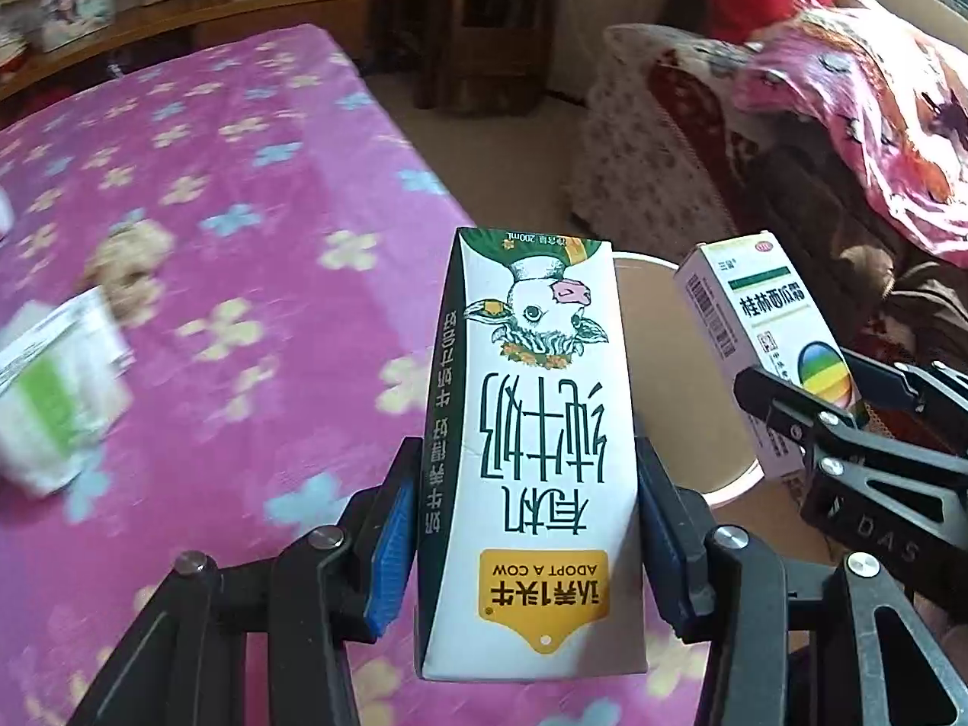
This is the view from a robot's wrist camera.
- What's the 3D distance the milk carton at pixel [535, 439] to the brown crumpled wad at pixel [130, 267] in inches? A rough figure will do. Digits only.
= 10
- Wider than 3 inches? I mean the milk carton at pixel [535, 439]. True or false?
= False
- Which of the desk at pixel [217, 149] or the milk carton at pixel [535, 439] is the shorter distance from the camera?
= milk carton
